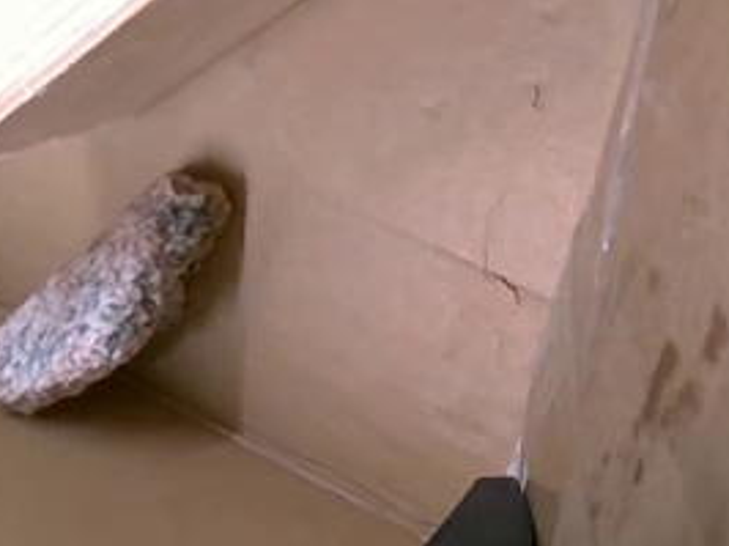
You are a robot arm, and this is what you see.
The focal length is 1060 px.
Q1. How far off is the point at [385, 476] from whoever took this picture? Use inches. Return JSON.
A1. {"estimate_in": 10.8}

Q2. Camera distance of the point at [352, 212]? Use inches. Return JSON.
A2. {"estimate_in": 10.1}

Q3. How far from the point at [171, 267] is the point at [385, 476]? Use inches. Return JSON.
A3. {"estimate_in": 3.0}

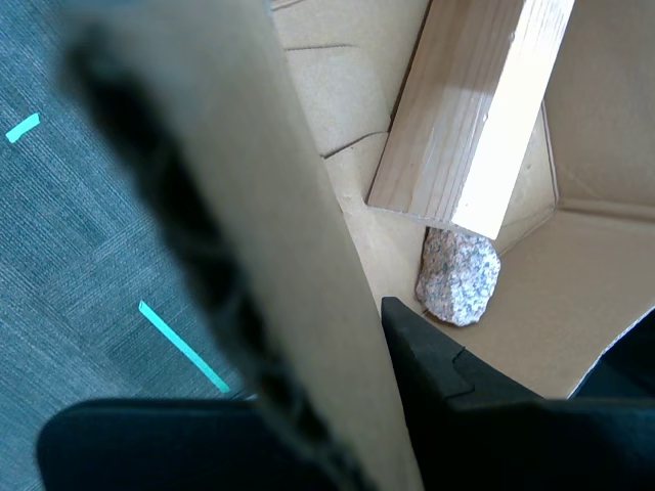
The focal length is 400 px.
Q4. How far off is the point at [12, 124] from whoever took this picture? Use inches. Return JSON.
A4. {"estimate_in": 6.4}

Q5. Camera distance of the point at [32, 29]? Use inches. Return JSON.
A5. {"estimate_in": 6.4}

Q6. How far from the point at [12, 124] is the point at [32, 29]? Use inches. Return JSON.
A6. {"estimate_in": 1.6}

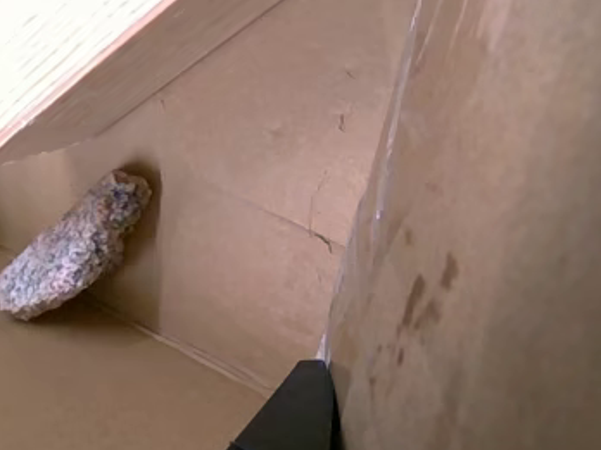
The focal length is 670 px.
Q7. How far off is the point at [220, 359] from whoever took this picture? Use inches. Return JSON.
A7. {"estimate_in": 11.0}

Q8. Camera distance of the point at [28, 266]? Use inches. Return JSON.
A8. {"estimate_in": 10.3}

Q9. How far from the point at [246, 26] is the point at [280, 330]? Use inches. Return JSON.
A9. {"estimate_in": 4.5}

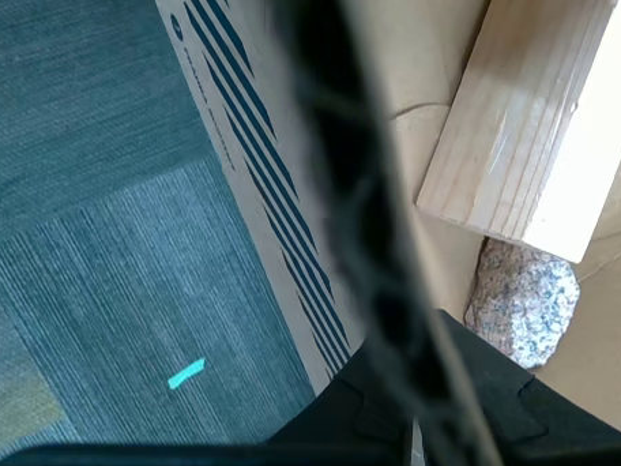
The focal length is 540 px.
Q10. How far off is the point at [110, 378] from whoever took this picture? Use inches. Return JSON.
A10. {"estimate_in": 7.7}

Q11. Camera distance of the point at [177, 89]? Use inches. Return JSON.
A11. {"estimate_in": 7.8}

Q12. How far from the point at [493, 433] is the point at [484, 390]? Use inches. Return JSON.
A12. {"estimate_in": 0.3}

